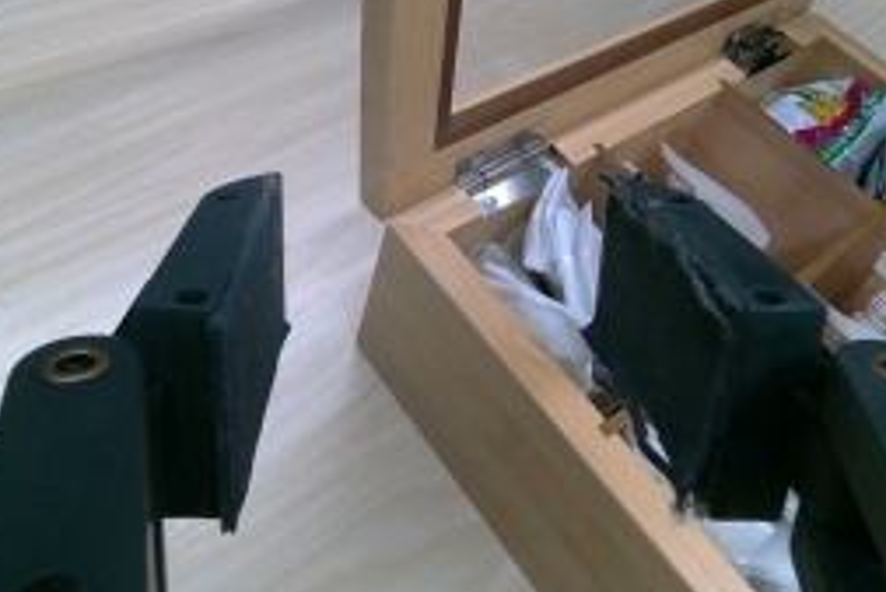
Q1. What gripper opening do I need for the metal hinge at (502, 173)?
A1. 1.9 cm

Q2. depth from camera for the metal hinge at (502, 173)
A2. 23.9 cm

